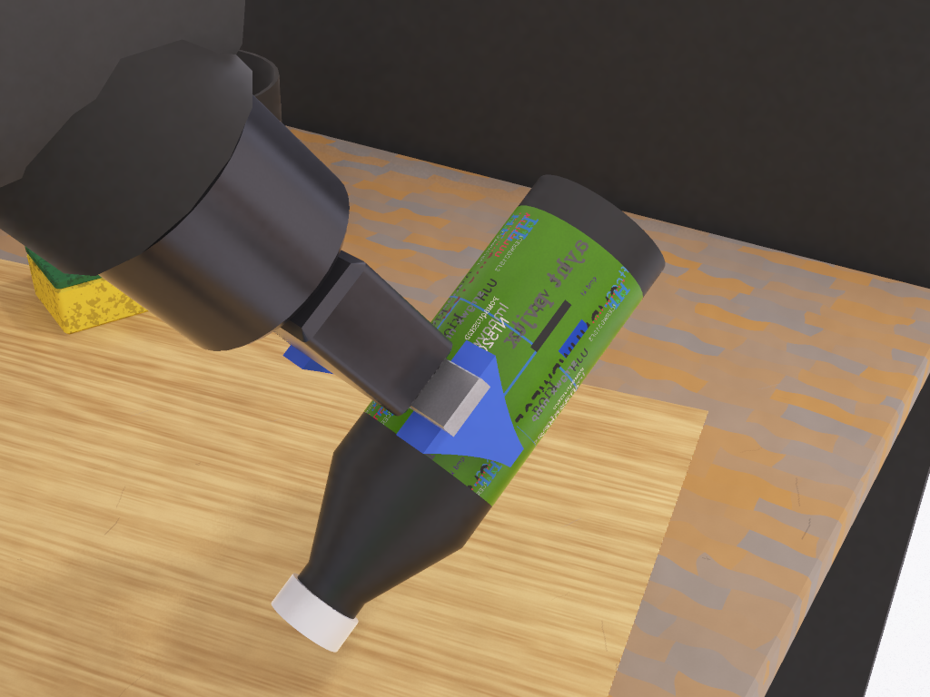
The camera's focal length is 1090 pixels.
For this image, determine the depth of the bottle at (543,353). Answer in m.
around 0.389 metres
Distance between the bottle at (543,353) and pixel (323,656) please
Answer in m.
around 0.167 metres
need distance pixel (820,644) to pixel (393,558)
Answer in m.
around 0.663 metres
